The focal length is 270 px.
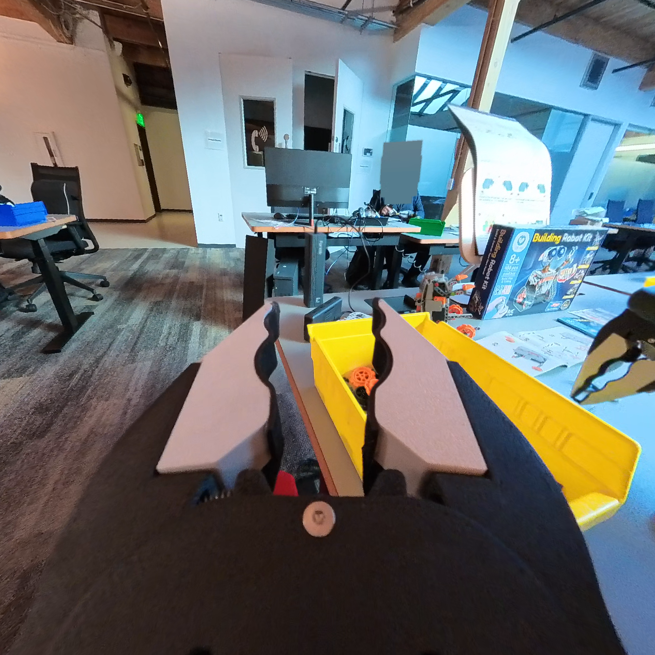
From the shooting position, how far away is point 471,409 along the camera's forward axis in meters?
0.07

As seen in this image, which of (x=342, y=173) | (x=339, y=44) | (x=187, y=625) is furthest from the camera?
(x=339, y=44)

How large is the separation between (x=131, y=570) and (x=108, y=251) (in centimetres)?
495.7

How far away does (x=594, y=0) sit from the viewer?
3.08m

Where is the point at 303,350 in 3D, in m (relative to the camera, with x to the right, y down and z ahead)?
(-0.046, 0.044, 0.521)

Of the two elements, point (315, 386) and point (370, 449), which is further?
point (315, 386)

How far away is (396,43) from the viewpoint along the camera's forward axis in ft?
12.90

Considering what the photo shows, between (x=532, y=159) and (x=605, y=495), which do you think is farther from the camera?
(x=532, y=159)

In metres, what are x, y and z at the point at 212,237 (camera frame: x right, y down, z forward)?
(-1.807, -1.401, 4.300)

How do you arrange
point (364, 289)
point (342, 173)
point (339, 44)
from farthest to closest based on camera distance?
point (339, 44) > point (364, 289) > point (342, 173)

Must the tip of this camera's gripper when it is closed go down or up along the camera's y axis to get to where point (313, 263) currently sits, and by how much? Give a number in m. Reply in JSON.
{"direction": "up", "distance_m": 0.137}

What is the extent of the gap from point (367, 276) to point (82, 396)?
2.41m

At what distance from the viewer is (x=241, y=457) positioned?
0.218ft

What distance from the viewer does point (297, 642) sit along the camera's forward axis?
0.04 metres

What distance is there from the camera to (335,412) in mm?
338

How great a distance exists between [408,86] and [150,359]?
4.87 m

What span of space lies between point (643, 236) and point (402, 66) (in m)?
4.12

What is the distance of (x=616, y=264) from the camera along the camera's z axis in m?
3.81

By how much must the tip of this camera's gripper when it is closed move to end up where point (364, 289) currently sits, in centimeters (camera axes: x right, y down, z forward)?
(40.1, -39.7, 281.8)

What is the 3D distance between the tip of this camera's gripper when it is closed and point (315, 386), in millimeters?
297

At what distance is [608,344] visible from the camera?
359 millimetres

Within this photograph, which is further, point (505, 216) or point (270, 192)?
point (270, 192)

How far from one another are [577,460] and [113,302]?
9.685 ft

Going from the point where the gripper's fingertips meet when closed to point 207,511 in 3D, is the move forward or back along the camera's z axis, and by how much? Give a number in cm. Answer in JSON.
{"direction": "back", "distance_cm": 10.2}

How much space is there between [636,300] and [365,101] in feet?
17.07

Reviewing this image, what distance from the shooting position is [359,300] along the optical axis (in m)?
0.77

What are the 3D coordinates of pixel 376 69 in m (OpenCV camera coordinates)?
(0.717, -3.808, 4.055)
